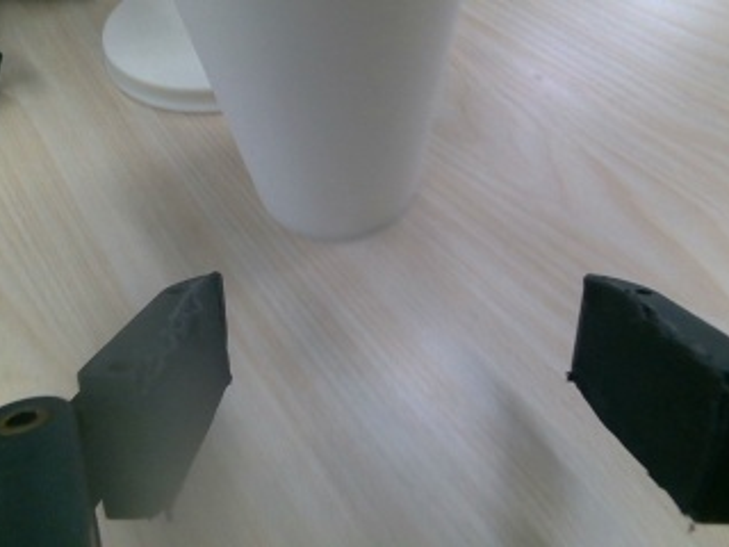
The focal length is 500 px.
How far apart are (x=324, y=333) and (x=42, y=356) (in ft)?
0.26

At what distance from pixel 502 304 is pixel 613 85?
11.6 cm

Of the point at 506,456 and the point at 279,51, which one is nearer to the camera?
the point at 279,51

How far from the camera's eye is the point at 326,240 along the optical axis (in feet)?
0.52

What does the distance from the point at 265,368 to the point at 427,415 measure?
0.04 meters

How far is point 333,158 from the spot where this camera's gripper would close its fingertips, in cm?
4.2

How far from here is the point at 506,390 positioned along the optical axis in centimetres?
13.0

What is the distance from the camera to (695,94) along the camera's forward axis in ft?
0.64

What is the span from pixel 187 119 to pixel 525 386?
0.513 feet

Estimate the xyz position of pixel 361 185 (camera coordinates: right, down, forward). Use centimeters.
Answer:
(-0.1, -2.4, 13.8)

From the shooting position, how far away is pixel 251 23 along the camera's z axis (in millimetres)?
95

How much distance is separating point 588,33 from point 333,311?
17.5 centimetres

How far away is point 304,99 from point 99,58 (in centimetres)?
16.0

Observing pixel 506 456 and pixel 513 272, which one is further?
pixel 513 272

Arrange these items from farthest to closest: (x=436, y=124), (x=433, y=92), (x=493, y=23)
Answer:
(x=493, y=23), (x=436, y=124), (x=433, y=92)

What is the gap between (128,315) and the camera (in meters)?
0.14

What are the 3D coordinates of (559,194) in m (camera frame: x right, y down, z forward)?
(0.065, -0.026, 0.166)

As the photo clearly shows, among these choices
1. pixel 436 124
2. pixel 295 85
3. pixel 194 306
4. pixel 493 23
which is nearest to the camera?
pixel 194 306

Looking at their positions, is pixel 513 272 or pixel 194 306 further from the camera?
pixel 513 272

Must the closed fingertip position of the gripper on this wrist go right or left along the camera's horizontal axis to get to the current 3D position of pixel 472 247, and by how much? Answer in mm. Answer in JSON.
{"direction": "right", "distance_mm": 27}

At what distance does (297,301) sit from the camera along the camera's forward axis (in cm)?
14.5

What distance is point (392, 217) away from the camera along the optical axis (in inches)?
6.24

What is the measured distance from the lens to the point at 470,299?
145 mm

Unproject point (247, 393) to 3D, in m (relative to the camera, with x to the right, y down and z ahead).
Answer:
(-0.031, 0.031, 0.129)

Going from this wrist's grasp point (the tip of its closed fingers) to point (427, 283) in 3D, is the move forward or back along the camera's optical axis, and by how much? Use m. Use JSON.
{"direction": "forward", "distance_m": 0.035}

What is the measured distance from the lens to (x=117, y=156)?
182 millimetres

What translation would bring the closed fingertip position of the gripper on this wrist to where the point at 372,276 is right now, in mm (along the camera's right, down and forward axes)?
(-5, -5, 37)
